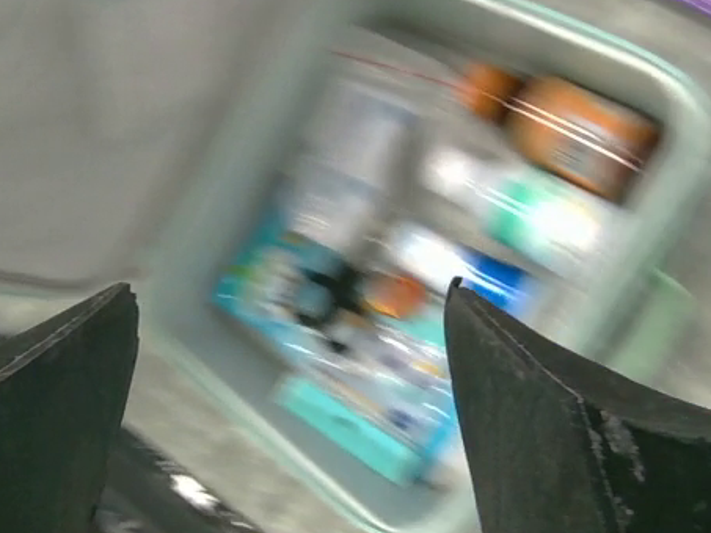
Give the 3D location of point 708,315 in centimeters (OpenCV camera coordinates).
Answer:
(18.0, 2.5, 32.9)

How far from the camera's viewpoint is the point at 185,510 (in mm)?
439

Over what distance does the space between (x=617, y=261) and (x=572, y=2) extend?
16.6 centimetres

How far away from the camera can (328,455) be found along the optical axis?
34.0cm

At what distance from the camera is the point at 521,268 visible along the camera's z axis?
1.084 ft

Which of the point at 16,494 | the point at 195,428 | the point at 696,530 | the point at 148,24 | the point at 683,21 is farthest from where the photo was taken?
the point at 195,428

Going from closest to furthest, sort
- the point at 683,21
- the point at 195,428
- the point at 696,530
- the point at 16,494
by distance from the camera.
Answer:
the point at 696,530 → the point at 16,494 → the point at 683,21 → the point at 195,428

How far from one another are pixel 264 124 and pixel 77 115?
0.417 ft

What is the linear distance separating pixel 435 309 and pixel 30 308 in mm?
364

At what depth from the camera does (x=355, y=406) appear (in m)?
0.36

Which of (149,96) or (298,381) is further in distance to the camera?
(298,381)

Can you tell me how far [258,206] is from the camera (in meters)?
0.41

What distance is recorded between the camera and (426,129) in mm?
361

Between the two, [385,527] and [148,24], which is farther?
[385,527]

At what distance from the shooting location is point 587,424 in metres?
0.08

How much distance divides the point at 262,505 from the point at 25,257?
224mm

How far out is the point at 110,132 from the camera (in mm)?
294

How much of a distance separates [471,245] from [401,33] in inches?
5.55

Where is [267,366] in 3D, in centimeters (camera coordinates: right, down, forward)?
(-5.6, 6.2, 38.9)

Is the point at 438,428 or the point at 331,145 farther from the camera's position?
the point at 331,145

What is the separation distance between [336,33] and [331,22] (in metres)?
0.01

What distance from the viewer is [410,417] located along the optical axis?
354 mm

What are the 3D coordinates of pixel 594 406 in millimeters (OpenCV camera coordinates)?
(30, 18, 81)
